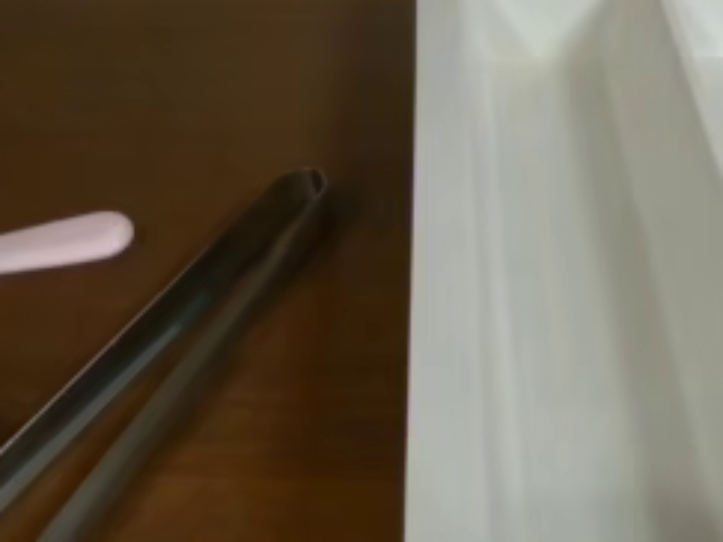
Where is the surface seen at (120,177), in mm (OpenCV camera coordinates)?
(-91, -35, 380)

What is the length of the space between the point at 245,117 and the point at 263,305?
0.110 metres

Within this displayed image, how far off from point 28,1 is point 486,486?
0.380 m

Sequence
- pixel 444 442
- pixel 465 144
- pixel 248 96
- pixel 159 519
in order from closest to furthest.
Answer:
1. pixel 444 442
2. pixel 159 519
3. pixel 465 144
4. pixel 248 96

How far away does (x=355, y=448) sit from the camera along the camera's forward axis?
0.277m

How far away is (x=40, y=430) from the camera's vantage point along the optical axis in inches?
11.32

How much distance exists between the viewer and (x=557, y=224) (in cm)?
34.1

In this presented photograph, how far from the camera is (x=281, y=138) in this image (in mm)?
391

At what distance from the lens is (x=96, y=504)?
270 mm

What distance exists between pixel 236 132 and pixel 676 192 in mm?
177

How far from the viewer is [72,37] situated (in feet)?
1.513

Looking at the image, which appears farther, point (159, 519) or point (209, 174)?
point (209, 174)

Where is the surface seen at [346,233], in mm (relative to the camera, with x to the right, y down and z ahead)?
(-4, -13, 345)

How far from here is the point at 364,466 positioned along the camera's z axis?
27.2cm

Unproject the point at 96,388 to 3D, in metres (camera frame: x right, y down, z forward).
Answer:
(-0.078, 0.036, 0.297)

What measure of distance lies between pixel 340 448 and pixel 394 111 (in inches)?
6.66

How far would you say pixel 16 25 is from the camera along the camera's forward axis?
1.547ft

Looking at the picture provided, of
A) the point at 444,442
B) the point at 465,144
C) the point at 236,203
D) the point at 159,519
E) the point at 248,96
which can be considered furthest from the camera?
the point at 248,96

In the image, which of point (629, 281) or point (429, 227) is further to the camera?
point (629, 281)

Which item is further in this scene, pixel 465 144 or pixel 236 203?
pixel 236 203

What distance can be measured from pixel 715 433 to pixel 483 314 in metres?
0.075

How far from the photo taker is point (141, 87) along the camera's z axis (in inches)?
16.74

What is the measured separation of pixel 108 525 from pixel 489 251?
15.0cm
